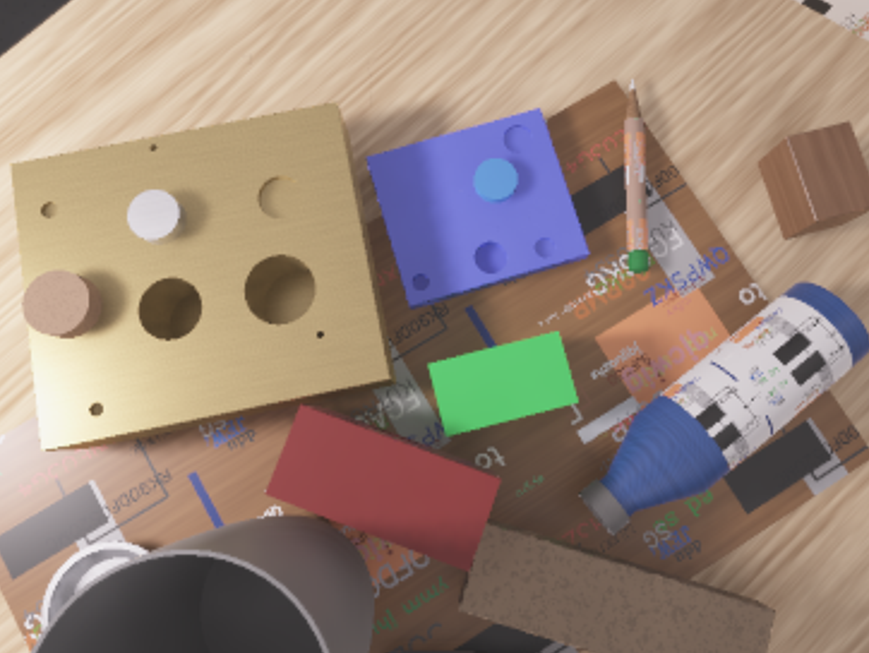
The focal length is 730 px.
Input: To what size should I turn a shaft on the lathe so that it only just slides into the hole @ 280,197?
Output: about 0.026 meters
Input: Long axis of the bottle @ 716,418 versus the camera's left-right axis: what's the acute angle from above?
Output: about 38 deg
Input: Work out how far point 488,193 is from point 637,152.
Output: about 0.103 meters
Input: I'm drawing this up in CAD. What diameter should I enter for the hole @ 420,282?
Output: about 0.011 meters
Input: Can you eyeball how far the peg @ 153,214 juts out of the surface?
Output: about 0.012 meters
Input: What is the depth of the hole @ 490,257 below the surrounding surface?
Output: about 0.008 meters
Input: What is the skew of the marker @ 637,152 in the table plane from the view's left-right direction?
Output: about 89 deg
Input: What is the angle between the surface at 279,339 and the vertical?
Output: about 90 deg
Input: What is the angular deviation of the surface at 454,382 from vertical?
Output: about 90 deg
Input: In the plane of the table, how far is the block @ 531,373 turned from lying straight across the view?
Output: about 14 deg
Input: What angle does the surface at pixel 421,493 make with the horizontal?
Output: about 0 deg
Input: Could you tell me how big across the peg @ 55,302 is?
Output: about 0.037 meters
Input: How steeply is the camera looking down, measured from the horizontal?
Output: about 82 deg
